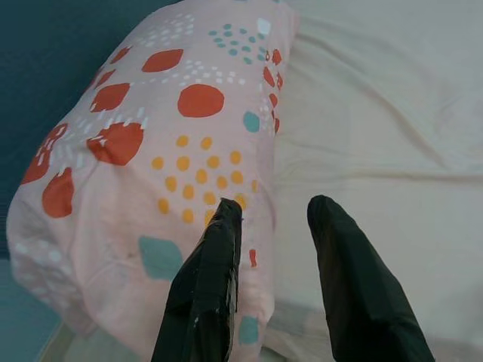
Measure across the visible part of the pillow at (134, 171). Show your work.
True size ~ 29.3 cm
Opposite edges: (31, 163), (272, 184)
Apparent size = sqrt((272 - 31)**2 + (184 - 163)**2) = 242 px
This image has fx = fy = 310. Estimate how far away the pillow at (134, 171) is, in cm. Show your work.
Distance from the camera = focal length * true size / apparent size = 310 * 29.3 / 242 = 37.5 cm
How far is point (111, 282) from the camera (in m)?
0.32
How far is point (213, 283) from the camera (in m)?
0.07
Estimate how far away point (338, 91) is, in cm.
56.1
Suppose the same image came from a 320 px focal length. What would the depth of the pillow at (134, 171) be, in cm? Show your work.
Distance from the camera = focal length * true size / apparent size = 320 * 29.3 / 242 = 38.7 cm
